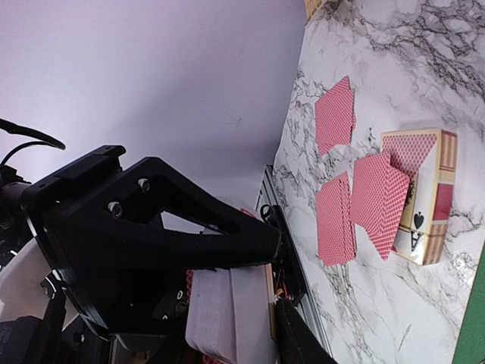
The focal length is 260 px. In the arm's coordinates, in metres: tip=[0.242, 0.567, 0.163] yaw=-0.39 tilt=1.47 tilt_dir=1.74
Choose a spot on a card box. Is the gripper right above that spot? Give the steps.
Card box: at (425, 193)
Where the gripper would land: (239, 312)
Offset right in the image ≈ 0.006 m
Offset up in the image ≈ 0.060 m
Image right, in the arm's axes = (cos(yaw), sin(yaw)) = (cos(-0.39), sin(-0.39)) = (0.925, -0.380)
Image up, in the arm's axes = (-sin(yaw), cos(yaw)) = (0.380, 0.925)
Move = offset right · image right + offset up · image up = 0.006 · (0.925, -0.380) + 0.060 · (0.380, 0.925) = (0.028, 0.053) m
New position = tip + move = (0.242, 0.567) + (0.028, 0.053) = (0.270, 0.620) m
Length of the move = √(0.028² + 0.053²) = 0.060 m
Lined up (within 0.02 m)? 0.060 ≥ 0.02, so no
